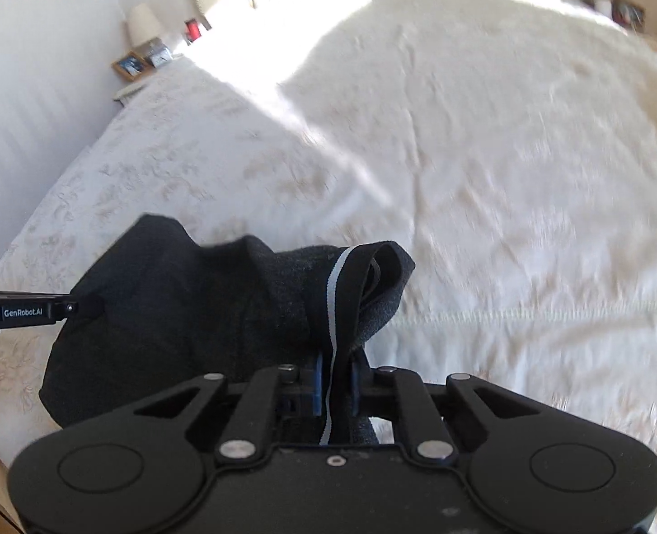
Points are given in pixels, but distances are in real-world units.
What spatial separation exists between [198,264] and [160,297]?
0.048m

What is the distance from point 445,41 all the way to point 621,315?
645 mm

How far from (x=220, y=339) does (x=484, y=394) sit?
197mm

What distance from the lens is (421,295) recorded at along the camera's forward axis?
0.835ft

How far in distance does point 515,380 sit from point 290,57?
30.99 inches

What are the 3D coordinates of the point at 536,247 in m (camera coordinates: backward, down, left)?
(-0.253, -0.019, -0.177)

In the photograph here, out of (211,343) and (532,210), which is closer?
(211,343)

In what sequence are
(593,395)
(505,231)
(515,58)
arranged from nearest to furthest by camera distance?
1. (593,395)
2. (505,231)
3. (515,58)

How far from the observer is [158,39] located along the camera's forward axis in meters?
1.429

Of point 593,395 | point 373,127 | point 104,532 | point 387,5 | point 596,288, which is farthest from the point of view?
point 387,5

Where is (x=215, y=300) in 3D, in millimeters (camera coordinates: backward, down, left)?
(-261, 26, 90)

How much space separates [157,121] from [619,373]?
87.8cm

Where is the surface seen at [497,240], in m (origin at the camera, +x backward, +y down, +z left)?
(-0.266, -0.024, -0.144)

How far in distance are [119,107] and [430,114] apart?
1.880 m

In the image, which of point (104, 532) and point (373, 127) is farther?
point (373, 127)

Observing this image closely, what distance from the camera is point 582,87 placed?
0.386 meters

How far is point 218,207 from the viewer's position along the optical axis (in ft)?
1.251

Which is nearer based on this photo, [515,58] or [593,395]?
[593,395]

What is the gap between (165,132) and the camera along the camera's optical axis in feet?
1.929

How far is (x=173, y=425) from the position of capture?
0.205 feet

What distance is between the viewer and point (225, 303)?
0.255 metres

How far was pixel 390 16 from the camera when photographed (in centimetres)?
78.3

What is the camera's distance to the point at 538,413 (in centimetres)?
6.7
